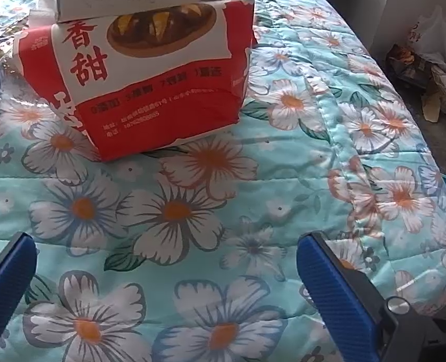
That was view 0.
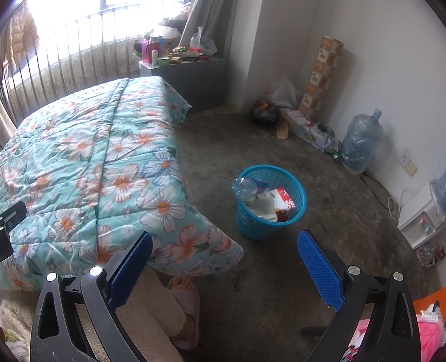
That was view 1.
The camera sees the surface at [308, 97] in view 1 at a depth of 1168 mm.
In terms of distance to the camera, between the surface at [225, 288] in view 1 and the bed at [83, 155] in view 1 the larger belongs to the surface at [225, 288] in view 1.
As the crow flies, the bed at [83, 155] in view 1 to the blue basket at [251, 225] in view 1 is 533 mm.
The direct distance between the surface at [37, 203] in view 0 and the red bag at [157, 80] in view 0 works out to 118 mm.
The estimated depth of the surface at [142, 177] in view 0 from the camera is 218 mm.
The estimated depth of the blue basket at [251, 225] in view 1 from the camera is 599 mm.
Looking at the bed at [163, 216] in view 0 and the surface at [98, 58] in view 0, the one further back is the bed at [163, 216] in view 0.
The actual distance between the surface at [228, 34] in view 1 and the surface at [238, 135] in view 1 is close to 877 mm.
